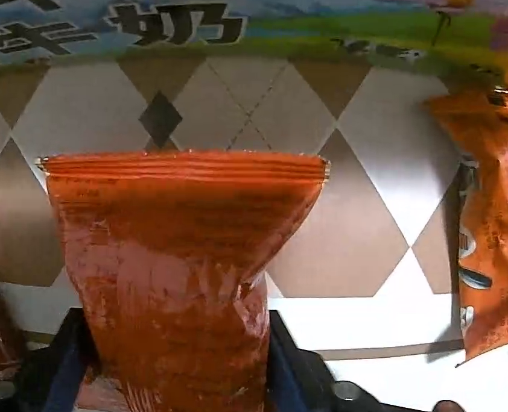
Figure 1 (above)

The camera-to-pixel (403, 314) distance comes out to twelve centimetres.
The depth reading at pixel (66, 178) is eight centimetres.
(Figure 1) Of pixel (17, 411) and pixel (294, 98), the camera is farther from pixel (294, 98).
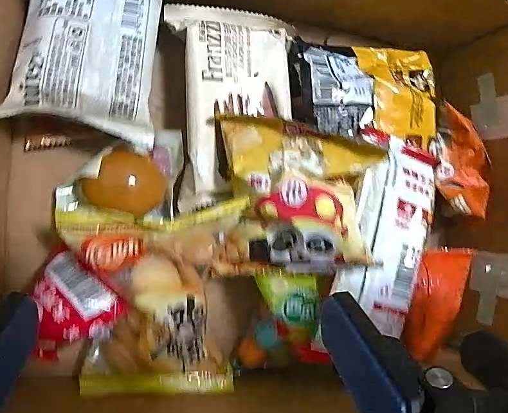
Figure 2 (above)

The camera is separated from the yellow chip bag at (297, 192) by eighteen centimetres.
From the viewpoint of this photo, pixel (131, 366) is nineteen centimetres away.
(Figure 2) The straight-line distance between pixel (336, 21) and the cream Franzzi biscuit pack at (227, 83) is eleven centimetres.
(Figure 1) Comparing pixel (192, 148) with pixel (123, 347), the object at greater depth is pixel (192, 148).
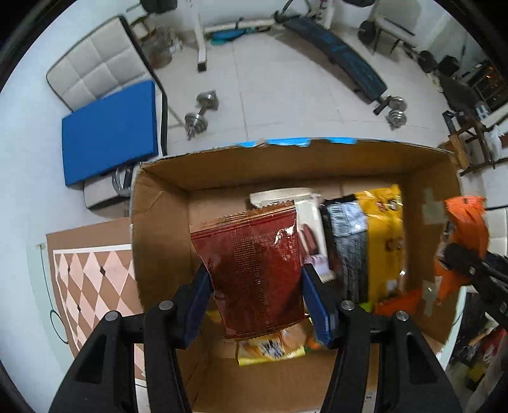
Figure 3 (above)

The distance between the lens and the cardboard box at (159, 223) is seventeen centimetres.
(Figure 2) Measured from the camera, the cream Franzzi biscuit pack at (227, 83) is twenty centimetres away.
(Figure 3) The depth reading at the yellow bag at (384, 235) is nineteen centimetres.
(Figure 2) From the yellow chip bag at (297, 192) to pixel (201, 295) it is six centimetres.
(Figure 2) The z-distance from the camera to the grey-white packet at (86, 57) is seventeen centimetres.
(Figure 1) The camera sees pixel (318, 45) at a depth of ten centimetres.
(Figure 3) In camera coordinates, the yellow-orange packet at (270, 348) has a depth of seventeen centimetres.
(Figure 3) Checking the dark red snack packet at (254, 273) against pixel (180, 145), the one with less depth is the dark red snack packet at (254, 273).
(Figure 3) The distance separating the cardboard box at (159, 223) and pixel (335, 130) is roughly one hundred twelve centimetres.
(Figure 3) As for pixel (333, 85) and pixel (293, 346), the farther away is pixel (333, 85).
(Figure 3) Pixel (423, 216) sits twenty centimetres from the camera.
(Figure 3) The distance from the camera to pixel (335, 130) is one hundred centimetres.
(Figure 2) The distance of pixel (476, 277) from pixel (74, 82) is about thirty centimetres.
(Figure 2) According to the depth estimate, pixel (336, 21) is twenty-five centimetres from the camera.
